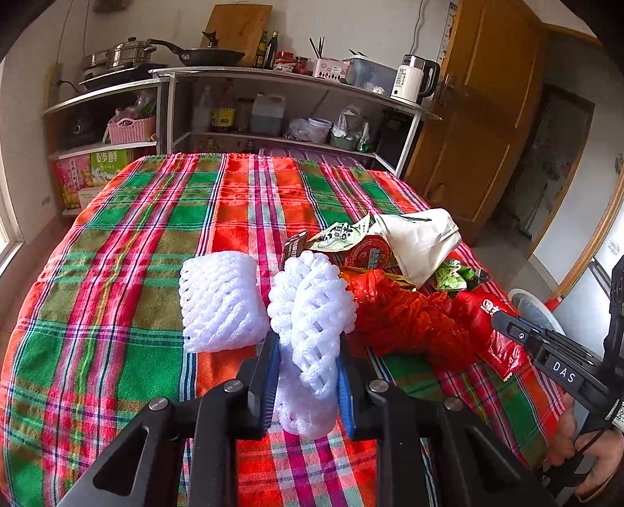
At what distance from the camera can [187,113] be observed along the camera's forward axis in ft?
3.16

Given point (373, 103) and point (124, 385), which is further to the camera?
point (373, 103)

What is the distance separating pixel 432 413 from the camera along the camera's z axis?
0.06 meters

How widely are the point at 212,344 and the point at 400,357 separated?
0.463 feet

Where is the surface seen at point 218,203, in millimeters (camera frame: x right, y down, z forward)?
(-119, -65, 298)

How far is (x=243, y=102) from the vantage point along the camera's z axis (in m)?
1.05

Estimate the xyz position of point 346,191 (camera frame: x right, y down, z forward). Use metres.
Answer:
(0.059, -0.107, 0.419)

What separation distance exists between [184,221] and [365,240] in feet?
0.65

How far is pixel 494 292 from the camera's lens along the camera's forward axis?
0.921ft

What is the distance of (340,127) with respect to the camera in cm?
115.4

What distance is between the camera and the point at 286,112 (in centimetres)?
120.4

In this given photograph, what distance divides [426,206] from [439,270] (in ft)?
0.85

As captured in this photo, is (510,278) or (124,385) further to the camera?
(510,278)

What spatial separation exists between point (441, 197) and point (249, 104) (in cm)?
116.9

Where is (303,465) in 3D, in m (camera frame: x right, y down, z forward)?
(-0.004, 0.117, 0.102)

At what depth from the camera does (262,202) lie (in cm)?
32.0

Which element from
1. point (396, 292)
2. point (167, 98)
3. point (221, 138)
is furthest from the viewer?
point (221, 138)

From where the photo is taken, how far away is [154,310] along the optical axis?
16.0cm

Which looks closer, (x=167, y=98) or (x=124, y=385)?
(x=124, y=385)

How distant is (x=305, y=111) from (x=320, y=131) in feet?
0.65

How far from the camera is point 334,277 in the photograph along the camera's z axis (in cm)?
12.9

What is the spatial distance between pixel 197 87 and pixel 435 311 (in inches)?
52.38

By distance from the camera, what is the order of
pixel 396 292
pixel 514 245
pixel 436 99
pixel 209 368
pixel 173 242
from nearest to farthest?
pixel 209 368
pixel 396 292
pixel 173 242
pixel 436 99
pixel 514 245
